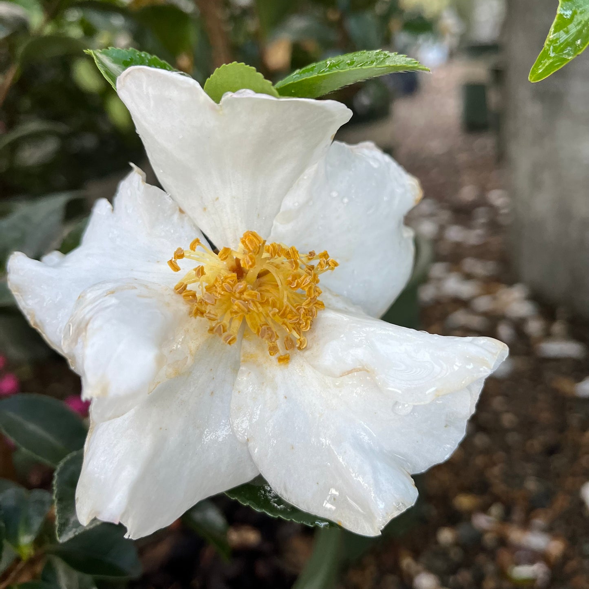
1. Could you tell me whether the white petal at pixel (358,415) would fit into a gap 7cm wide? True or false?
True.
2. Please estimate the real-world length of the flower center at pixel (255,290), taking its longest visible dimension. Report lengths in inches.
1.1in.
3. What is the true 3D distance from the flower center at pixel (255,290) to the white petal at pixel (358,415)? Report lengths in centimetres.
2.8cm.
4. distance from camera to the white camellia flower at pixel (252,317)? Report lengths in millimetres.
145mm.
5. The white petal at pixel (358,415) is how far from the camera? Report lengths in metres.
0.135m.
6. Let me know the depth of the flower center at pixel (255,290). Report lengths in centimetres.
14.6cm.
